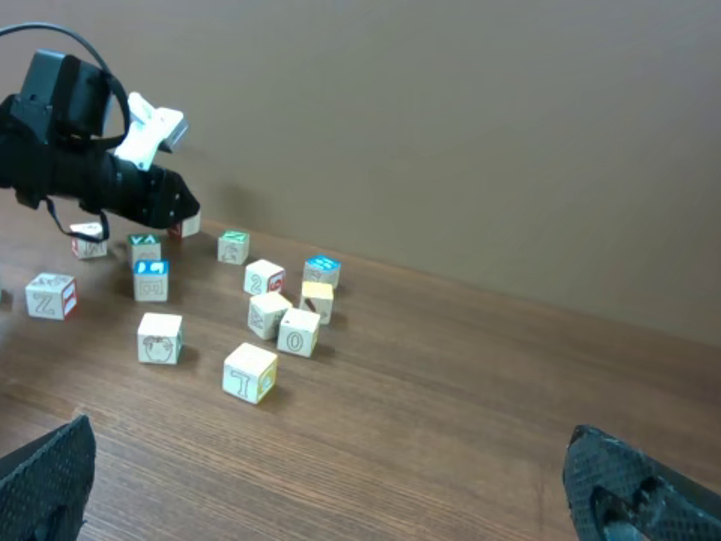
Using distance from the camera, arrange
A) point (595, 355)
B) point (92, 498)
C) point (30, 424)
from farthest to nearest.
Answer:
point (595, 355) → point (30, 424) → point (92, 498)

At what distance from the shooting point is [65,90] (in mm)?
388

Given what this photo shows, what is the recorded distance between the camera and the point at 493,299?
596 millimetres

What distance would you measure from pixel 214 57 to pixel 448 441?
1.681 ft

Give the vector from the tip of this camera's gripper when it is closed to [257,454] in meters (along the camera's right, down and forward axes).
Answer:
(-0.063, 0.088, 0.226)

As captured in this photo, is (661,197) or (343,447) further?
(661,197)

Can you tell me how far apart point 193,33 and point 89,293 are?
13.57 inches

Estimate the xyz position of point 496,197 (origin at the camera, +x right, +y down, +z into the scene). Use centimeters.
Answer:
(15.8, -8.5, 58.1)

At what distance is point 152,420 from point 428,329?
28.1cm

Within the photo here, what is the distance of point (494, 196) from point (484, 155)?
0.162 feet

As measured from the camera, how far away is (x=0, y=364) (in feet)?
1.137

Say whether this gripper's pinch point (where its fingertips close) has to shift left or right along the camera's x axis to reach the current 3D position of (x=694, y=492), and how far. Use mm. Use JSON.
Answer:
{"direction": "right", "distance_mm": 52}

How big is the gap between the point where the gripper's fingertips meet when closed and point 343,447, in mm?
261

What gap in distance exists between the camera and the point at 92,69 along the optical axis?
1.329ft

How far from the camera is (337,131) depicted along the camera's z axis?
59.3 cm

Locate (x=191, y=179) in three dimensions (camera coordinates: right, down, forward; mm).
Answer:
(-235, -126, 662)

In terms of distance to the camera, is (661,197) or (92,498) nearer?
(92,498)

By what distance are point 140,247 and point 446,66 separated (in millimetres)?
385

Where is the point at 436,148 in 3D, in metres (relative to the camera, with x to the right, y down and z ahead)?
(0.088, -0.143, 0.575)

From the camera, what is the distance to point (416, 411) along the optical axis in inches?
15.32

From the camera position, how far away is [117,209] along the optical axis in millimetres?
474

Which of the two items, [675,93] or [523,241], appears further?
[523,241]

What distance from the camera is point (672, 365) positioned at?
20.65 inches

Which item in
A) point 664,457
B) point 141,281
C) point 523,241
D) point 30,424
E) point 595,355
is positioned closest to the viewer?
point 30,424

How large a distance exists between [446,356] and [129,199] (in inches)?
13.74

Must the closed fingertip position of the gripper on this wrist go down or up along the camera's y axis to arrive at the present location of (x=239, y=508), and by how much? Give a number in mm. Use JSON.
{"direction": "down", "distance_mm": 105}

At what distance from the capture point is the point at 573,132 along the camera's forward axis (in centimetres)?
53.8
